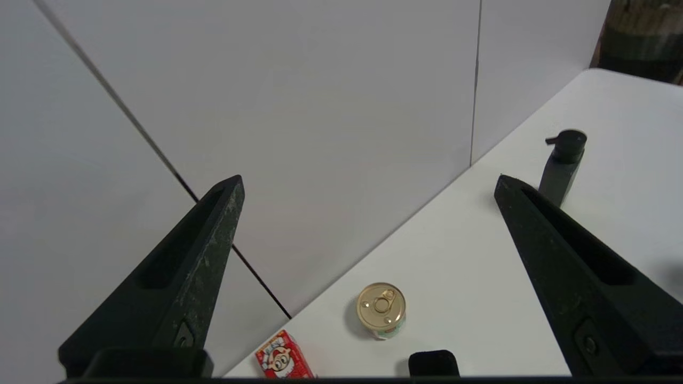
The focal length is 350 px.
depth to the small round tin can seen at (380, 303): 0.457 m.
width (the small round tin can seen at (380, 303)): 0.064 m.
